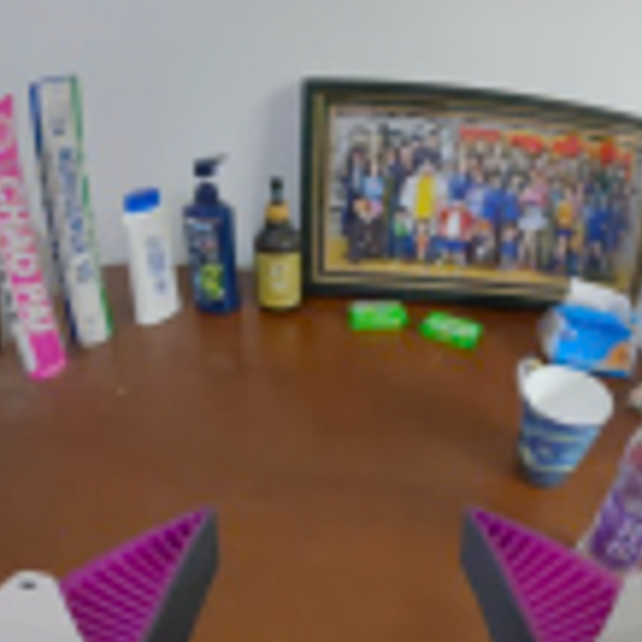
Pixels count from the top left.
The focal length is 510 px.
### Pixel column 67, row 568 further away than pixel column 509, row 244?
no

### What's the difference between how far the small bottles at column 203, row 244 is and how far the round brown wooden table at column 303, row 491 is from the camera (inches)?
9.0 inches

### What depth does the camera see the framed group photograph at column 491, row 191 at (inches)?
29.7 inches

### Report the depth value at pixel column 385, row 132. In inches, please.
29.3 inches

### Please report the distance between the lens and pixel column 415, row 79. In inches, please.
28.9 inches

